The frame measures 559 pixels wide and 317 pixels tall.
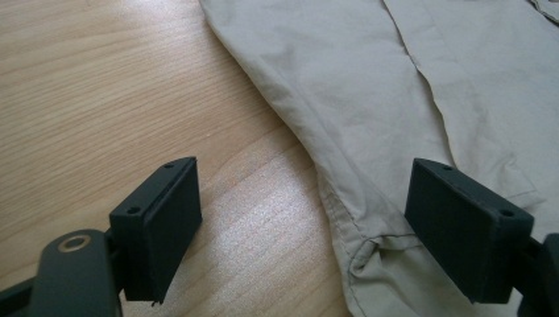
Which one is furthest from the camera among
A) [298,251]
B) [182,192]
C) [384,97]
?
[384,97]

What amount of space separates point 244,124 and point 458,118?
0.090 metres

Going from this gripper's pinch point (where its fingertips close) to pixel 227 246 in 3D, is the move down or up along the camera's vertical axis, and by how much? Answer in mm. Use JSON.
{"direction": "down", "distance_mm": 23}

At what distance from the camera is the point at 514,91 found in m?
0.130

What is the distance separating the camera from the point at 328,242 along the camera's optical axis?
0.097m

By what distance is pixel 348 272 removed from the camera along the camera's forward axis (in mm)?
83

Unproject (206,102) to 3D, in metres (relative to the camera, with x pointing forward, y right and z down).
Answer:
(0.131, -0.034, -0.026)

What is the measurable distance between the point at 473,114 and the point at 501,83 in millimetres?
31

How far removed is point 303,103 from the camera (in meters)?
0.107

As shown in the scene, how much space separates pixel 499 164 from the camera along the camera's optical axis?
0.105 meters

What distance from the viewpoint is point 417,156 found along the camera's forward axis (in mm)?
106

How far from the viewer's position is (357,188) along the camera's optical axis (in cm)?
9.2

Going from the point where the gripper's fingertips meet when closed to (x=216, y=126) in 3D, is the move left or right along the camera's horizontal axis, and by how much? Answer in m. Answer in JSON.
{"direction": "left", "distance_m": 0.037}

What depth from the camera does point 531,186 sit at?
0.100 m

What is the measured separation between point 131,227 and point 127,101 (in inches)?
3.54

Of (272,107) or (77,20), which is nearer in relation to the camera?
(272,107)

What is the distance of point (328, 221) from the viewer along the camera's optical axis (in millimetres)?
97

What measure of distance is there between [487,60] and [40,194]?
0.210 metres

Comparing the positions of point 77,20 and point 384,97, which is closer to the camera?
point 384,97

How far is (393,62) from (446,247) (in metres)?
0.096

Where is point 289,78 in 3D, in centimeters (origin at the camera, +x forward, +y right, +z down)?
(12.4, 0.4, -3.5)

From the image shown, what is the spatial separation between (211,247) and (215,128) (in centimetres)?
5.0

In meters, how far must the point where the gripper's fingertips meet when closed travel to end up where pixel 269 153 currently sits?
0.017

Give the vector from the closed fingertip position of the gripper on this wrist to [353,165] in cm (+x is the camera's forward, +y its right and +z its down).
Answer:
(-1.3, 1.7, -0.5)

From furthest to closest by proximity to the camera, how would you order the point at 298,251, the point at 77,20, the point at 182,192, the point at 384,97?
the point at 77,20, the point at 384,97, the point at 298,251, the point at 182,192

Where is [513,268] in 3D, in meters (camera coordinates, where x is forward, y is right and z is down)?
(0.062, 0.051, 0.024)
